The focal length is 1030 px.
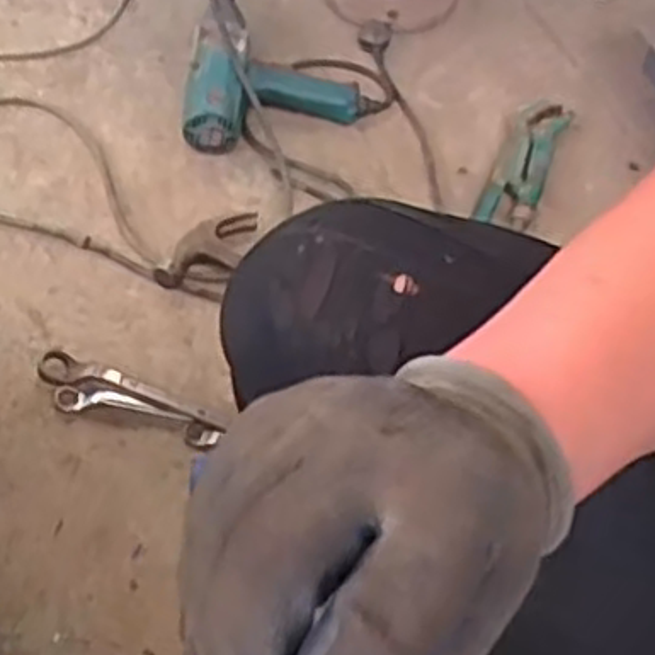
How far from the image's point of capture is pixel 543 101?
1.27 metres

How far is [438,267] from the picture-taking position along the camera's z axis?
1.673ft

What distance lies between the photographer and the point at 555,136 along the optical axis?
123.4 cm

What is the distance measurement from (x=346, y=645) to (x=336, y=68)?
1105mm

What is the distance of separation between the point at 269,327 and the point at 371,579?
0.27m

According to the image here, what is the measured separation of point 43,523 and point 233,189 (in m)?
0.44

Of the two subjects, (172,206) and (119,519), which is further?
(172,206)

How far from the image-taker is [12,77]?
1.24 metres

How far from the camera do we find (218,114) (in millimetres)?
1132

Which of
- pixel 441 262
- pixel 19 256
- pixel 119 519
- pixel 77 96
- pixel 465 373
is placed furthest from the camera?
pixel 77 96

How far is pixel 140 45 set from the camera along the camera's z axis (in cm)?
129.3

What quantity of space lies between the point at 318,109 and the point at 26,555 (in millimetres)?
618

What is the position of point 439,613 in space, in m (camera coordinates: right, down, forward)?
(0.026, 0.069, 0.257)

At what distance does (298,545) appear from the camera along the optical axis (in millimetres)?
260

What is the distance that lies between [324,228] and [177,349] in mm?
528

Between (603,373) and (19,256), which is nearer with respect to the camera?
(603,373)

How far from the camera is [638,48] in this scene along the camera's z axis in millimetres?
1313

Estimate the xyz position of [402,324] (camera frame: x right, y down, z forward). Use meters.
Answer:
(0.035, -0.002, 0.500)

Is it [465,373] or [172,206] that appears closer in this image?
[465,373]

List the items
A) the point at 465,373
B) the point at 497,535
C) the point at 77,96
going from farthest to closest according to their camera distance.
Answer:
the point at 77,96, the point at 465,373, the point at 497,535

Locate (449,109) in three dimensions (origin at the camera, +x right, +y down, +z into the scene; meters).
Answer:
(0.143, -0.260, 1.246)

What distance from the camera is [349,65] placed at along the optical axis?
1.29 m

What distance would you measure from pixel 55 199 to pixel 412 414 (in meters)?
0.93
